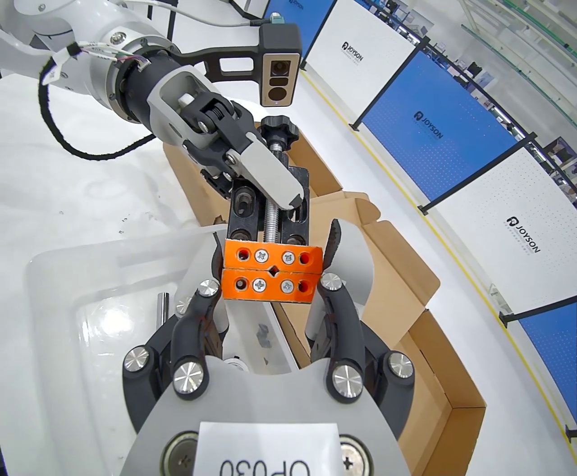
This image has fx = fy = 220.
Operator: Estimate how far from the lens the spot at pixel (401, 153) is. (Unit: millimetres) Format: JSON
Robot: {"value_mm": 2740}
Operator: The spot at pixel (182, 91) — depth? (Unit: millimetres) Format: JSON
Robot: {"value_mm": 146}
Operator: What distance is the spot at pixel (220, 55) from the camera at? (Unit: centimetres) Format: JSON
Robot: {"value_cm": 18.1}
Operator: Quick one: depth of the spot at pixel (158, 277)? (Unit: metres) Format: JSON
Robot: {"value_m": 0.292}
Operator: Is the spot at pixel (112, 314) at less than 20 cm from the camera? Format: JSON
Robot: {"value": false}
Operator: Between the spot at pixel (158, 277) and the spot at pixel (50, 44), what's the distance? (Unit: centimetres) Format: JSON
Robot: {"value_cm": 25.1}
